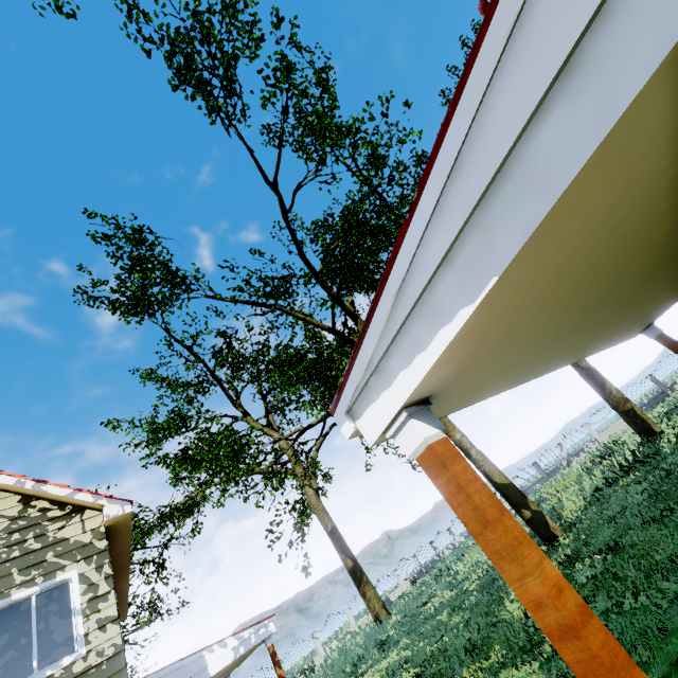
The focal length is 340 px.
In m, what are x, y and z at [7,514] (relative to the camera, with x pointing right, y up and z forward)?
(-6.50, -3.44, 6.66)

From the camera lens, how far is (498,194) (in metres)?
1.12

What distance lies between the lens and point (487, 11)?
3.50 feet

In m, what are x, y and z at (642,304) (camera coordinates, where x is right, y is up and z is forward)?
(2.99, 0.34, 3.34)

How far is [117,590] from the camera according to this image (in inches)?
386

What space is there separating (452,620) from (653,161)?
1579cm

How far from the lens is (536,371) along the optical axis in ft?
9.07

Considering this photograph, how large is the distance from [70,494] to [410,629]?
16.6 meters

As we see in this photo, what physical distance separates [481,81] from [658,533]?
1003 centimetres

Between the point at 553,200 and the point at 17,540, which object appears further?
the point at 17,540

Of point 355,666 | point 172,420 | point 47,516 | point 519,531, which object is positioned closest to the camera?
point 519,531

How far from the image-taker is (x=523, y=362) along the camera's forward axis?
2.28 meters

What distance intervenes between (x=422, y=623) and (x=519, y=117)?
66.6ft

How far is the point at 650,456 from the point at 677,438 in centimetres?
123

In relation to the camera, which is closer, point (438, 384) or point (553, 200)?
point (553, 200)

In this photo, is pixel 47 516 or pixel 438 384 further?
pixel 47 516

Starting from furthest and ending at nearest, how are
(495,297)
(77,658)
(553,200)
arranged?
(77,658), (495,297), (553,200)

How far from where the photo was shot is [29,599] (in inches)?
235

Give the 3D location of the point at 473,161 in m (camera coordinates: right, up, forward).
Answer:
(0.46, 0.61, 1.16)

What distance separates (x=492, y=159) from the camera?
111 centimetres

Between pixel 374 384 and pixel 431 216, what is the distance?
799mm

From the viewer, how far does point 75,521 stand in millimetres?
6953

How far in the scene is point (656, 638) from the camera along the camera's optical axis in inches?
176
